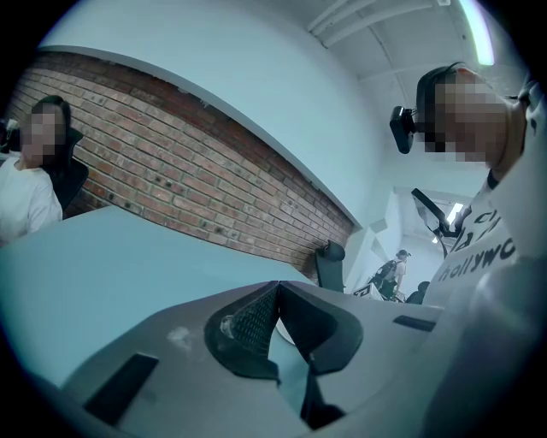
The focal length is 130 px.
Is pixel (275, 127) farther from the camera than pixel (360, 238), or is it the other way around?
Pixel (360, 238)
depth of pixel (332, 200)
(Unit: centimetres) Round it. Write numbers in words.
One hundred twelve centimetres
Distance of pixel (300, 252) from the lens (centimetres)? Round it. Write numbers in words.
One hundred twelve centimetres
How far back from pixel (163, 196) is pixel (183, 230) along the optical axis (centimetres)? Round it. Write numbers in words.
Eight centimetres
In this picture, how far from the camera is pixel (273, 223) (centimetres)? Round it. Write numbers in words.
Ninety centimetres
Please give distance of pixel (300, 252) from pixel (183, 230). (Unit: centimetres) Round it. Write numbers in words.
Ninety-one centimetres
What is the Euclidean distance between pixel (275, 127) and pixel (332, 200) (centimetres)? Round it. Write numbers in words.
Seventy-nine centimetres
